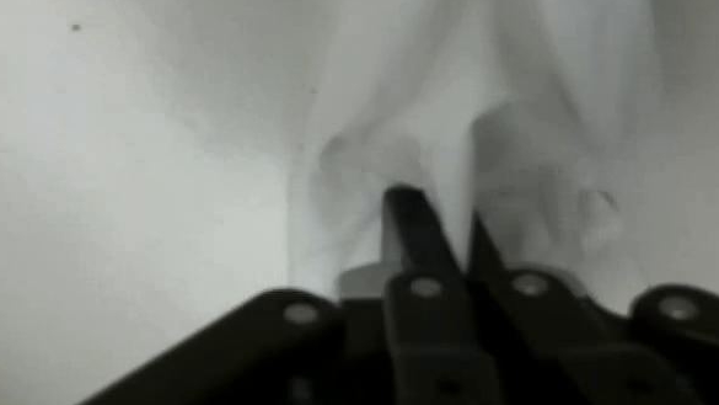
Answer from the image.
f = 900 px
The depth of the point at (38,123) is 170 mm.
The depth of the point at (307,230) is 180 mm.
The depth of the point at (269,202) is 182 mm.
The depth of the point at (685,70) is 177 mm.
